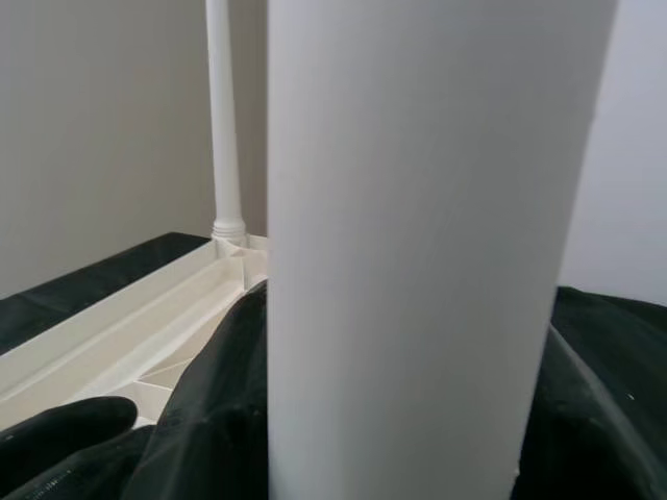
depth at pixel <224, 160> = 57.9 cm
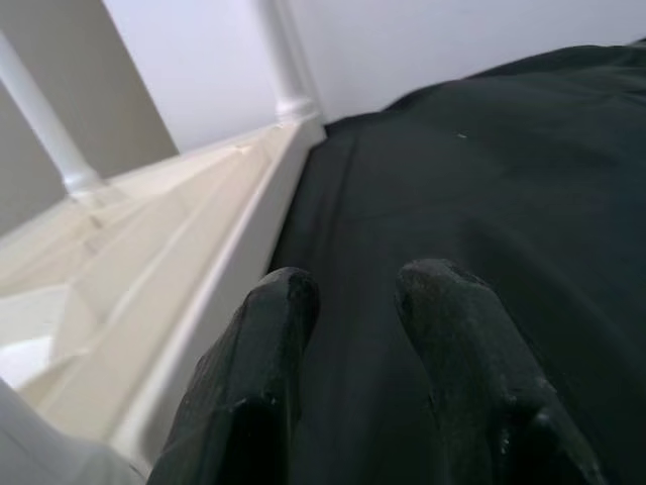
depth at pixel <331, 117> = 53.5 cm
